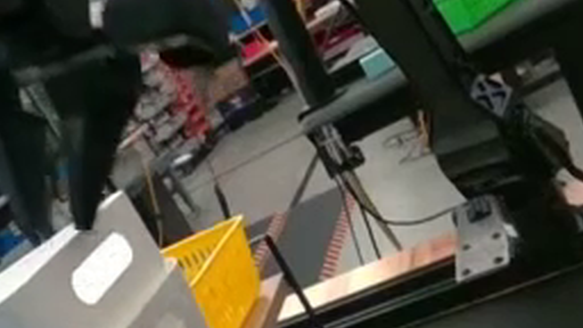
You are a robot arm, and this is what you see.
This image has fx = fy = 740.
- Which sits closer to the camera, the spot at pixel [499, 151] or the spot at pixel [372, 62], in this frame?
- That would be the spot at pixel [499, 151].
- nearer the camera? the spot at pixel [365, 78] or the spot at pixel [479, 146]
- The spot at pixel [479, 146].
- I'd like to know the distance between the spot at pixel [363, 55] and the spot at pixel [365, 78]. Answer in cm.
- ~4.5 cm
- Give me the depth of the spot at pixel [124, 14]. Answer in cm.
- It's about 32.0 cm away.
- What distance separates the spot at pixel [479, 146] from the spot at pixel [511, 48] in cm?
- Estimated: 42.8 cm.
- the spot at pixel [511, 48] further than 210 cm from cam
(Y/N)
- N
- I need the actual distance from the spot at pixel [499, 151] to the spot at pixel [372, 62], not the on-screen one. Answer in cm.
- roughly 53.4 cm
